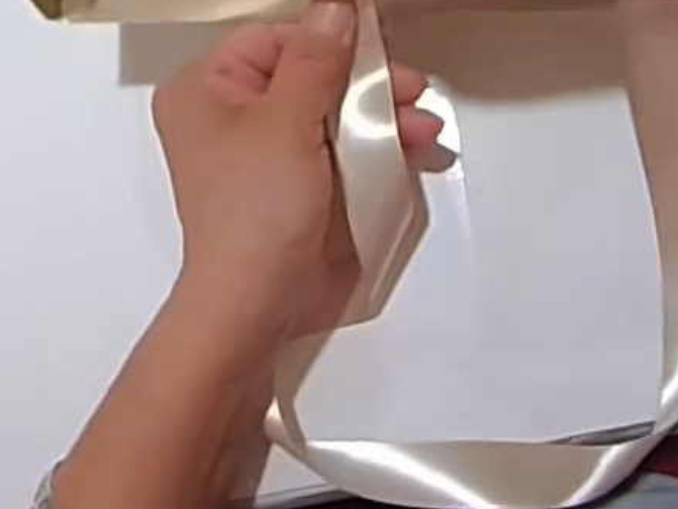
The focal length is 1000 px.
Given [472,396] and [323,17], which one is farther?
[472,396]

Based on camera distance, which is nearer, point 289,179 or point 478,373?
point 289,179

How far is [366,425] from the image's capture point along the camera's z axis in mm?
391

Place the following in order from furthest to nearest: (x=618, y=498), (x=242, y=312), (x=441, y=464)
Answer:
(x=618, y=498), (x=441, y=464), (x=242, y=312)

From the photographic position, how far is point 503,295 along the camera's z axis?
38.8 cm

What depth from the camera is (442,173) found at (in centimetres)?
38.7

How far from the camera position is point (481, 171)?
1.259 ft

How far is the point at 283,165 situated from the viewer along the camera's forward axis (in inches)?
12.87

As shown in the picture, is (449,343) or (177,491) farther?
(449,343)

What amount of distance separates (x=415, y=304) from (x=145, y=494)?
122 mm

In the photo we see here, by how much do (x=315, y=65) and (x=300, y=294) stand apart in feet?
0.249

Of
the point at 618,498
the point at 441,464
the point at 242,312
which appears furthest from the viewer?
the point at 618,498

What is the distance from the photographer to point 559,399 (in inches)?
15.08

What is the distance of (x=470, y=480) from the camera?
0.363m

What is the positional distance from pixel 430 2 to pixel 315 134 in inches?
2.51

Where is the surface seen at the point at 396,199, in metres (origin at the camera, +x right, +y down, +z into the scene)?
(0.020, -0.019, 0.352)

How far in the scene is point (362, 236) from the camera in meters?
0.356

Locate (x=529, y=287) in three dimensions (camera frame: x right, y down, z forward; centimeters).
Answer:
(7.4, 1.3, 38.5)

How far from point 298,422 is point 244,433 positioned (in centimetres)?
3.3

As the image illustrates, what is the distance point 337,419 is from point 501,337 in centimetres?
7.1

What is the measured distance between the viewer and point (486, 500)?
362 millimetres

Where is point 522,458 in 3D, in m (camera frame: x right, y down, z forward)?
(0.067, 0.075, 0.365)

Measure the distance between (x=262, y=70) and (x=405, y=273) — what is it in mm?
99
